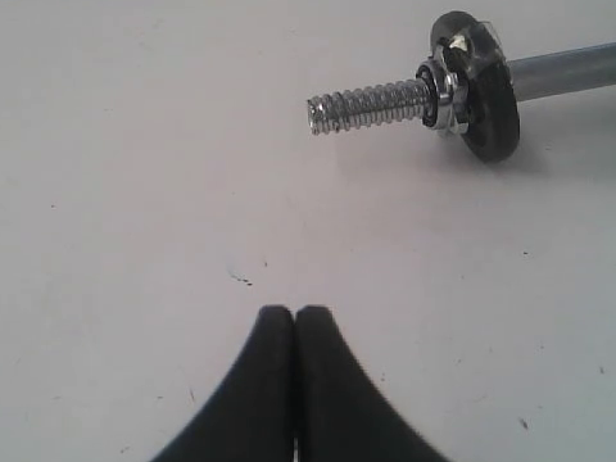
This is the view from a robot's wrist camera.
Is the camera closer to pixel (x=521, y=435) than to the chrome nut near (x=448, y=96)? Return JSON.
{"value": true}
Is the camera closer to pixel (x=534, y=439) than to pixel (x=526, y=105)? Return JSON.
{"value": true}
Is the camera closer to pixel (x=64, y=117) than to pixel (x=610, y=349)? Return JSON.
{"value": false}
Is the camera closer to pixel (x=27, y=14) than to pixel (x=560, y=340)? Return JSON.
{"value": false}
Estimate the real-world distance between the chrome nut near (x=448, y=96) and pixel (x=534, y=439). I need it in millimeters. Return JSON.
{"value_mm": 183}
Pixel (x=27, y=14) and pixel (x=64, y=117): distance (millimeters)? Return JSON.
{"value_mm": 235}
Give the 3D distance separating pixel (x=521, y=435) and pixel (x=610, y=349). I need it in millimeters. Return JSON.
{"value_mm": 62}
